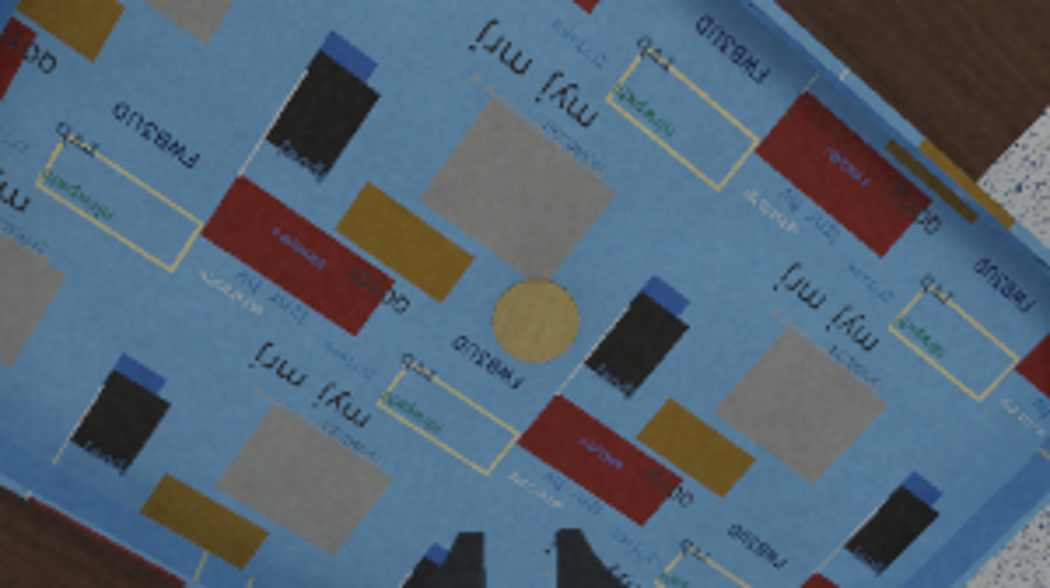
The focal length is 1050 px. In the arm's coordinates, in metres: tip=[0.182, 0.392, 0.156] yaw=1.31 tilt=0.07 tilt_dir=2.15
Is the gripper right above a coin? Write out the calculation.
Coin: at (537, 320)
Where the gripper would land: (490, 285)
Gap right in the image ≈ 0.010 m
Gap up in the image ≈ -0.009 m
Image right, in the arm's axes = (cos(yaw), sin(yaw)) = (cos(1.31), sin(1.31)) = (0.258, 0.966)
Image up, in the arm's axes = (-sin(yaw), cos(yaw)) = (-0.966, 0.258)
Move = gap right × image right + gap up × image up = 0.010 × (0.258, 0.966) + (-0.009) × (-0.966, 0.258) = (0.011, 0.007) m
New position = tip + move = (0.182, 0.392) + (0.011, 0.007) = (0.193, 0.399) m
Length of the move = √(0.011² + 0.007²) = 0.013 m
Lined up (within 0.02 m)? 0.013 < 0.02, so yes
